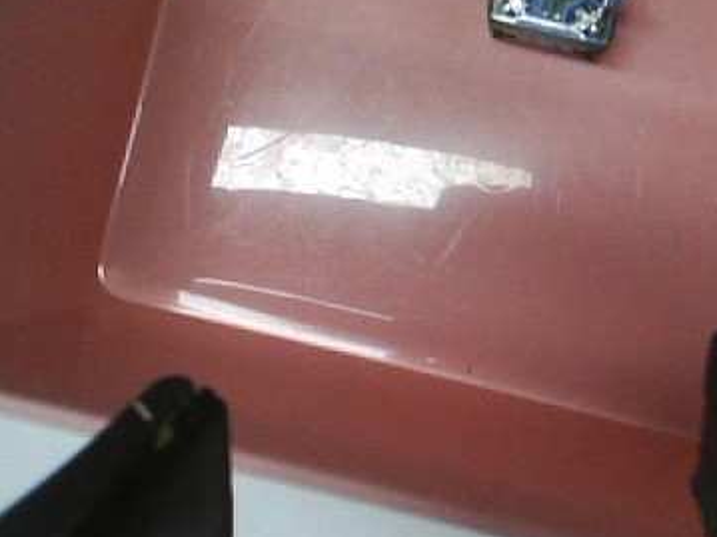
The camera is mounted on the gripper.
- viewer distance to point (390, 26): 288 mm
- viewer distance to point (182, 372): 255 mm
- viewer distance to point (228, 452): 120 mm
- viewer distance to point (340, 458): 215 mm
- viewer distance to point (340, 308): 290 mm
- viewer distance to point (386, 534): 296 mm
